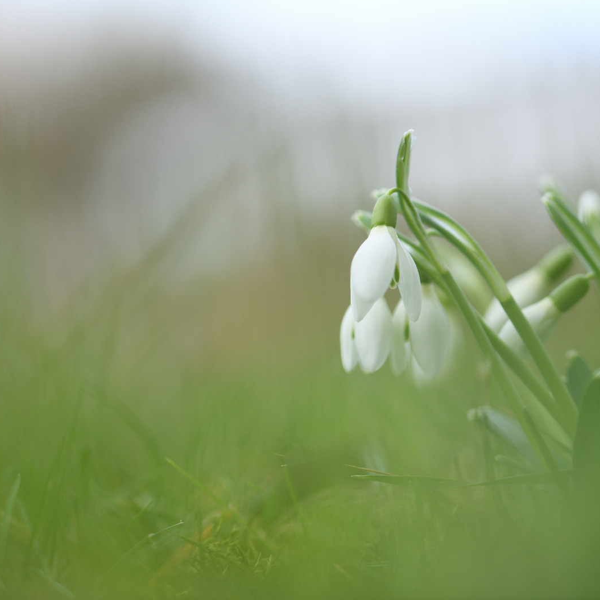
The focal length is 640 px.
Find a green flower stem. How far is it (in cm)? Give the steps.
Location: (471, 321)
Opposite edges: (397, 189), (546, 461)
Apparent size = √((546 − 397)² + (461 − 189)²) = 310 px
True size ≈ 6.4 cm
Depth = focal length × true size / apparent size = 640 × 6.4 / 310 = 13.2 cm
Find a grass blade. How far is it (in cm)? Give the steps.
Location: (462, 483)
Opposite edges: (353, 478), (569, 474)
Apparent size = √((569 − 353)² + (478 − 474)²) = 216 px
True size ≈ 4.1 cm
Depth = focal length × true size / apparent size = 640 × 4.1 / 216 = 12.1 cm
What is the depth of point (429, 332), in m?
0.14
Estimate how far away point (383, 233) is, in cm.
12.4
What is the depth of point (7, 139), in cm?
19.4
